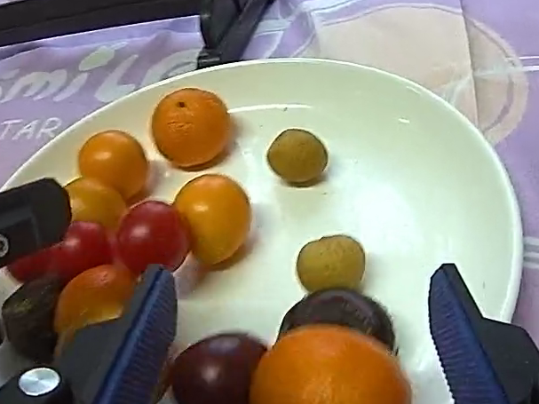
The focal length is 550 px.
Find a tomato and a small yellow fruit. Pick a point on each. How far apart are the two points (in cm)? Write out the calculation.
Tomato: pixel (150, 235), depth ≈ 21.0 cm
Small yellow fruit: pixel (328, 263), depth ≈ 20.2 cm
Gap in the image plane ≈ 7.1 cm
Depth gap = 21.0 − 20.2 = 0.8 cm
Distance = √(gap in the image plane² + depth gap²) = √(7.1² + 0.8²) = 7.1 cm
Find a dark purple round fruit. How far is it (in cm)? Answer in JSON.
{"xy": [214, 371], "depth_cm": 15.7}
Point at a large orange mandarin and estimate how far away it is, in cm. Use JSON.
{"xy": [328, 392], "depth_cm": 12.9}
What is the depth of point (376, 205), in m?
0.247
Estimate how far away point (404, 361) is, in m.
0.182
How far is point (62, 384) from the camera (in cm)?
7.4
